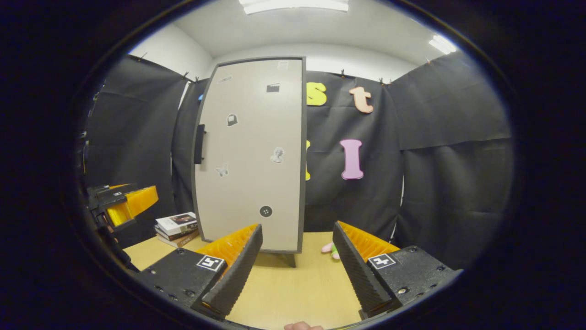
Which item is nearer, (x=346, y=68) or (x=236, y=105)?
(x=236, y=105)

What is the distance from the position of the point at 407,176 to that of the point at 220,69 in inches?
64.63

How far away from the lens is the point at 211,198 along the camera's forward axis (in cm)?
46.6

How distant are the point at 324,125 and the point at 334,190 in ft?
2.118

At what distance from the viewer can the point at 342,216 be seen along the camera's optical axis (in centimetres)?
118.3

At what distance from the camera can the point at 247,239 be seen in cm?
11.5

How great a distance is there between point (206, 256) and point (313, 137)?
4.027 feet

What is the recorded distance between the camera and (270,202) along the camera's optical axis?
0.495 meters

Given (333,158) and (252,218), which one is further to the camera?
(333,158)

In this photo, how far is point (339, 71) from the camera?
1188 millimetres

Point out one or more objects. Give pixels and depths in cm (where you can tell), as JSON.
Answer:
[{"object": "cabinet", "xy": [252, 156], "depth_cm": 48.4}, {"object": "table", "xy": [297, 293]}]

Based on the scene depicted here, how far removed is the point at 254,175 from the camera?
48.9cm

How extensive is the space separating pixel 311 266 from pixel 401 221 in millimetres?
1094

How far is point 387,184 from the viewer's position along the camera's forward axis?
1.156 m

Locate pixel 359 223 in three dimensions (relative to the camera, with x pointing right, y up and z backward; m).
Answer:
(0.608, -0.582, -1.176)

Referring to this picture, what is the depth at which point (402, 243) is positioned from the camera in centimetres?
97.5

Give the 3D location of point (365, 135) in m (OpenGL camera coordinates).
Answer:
(0.639, 0.328, -1.163)

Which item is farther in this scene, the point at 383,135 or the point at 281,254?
the point at 383,135
